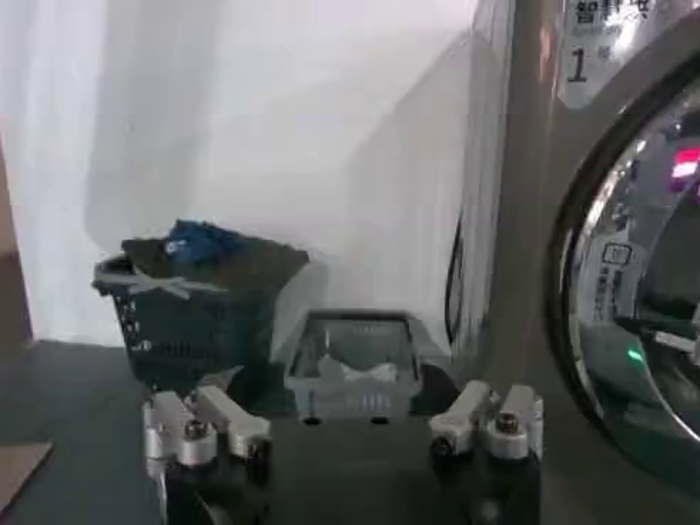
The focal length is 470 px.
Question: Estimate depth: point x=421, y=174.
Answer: The estimated depth of point x=421, y=174 from the camera is 50.8 in.

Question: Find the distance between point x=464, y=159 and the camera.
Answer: From the look of it, point x=464, y=159 is 48.9 in from the camera.

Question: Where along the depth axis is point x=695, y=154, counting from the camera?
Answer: In this image, the depth of point x=695, y=154 is roughly 18.7 in.

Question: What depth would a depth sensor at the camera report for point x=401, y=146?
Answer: The image puts point x=401, y=146 at a depth of 50.5 in.

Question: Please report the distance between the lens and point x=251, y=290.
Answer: The range from the camera to point x=251, y=290 is 42.1 in.

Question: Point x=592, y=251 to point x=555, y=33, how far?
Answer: In the real scene, point x=592, y=251 and point x=555, y=33 are separated by 9.2 in, point to point.

